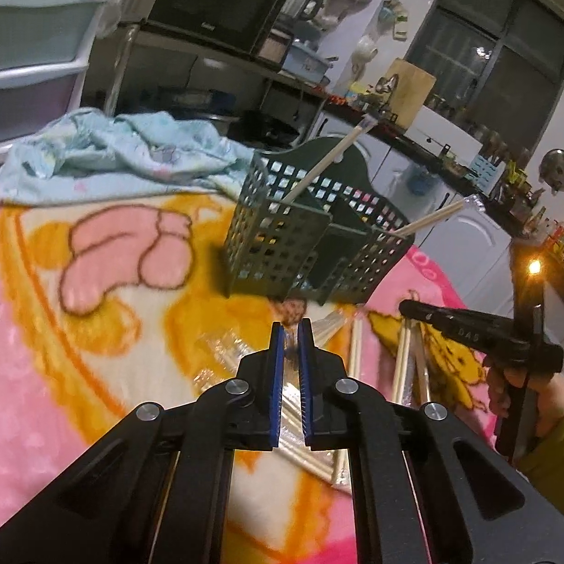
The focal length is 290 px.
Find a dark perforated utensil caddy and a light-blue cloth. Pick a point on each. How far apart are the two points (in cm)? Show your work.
Dark perforated utensil caddy: pixel (323, 247), depth ≈ 27.2 cm
Light-blue cloth: pixel (87, 156), depth ≈ 28.4 cm
Gap across the image ≈ 31.8 cm
Depth gap = 28.4 − 27.2 = 1.2 cm
Straight-line distance = √(gap across the image² + depth gap²) = √(31.8² + 1.2²) = 31.8 cm
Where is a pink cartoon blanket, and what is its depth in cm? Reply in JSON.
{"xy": [59, 320], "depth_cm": 16.5}
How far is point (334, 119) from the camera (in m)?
1.38
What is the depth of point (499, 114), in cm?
138.5
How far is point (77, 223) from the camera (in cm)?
24.4
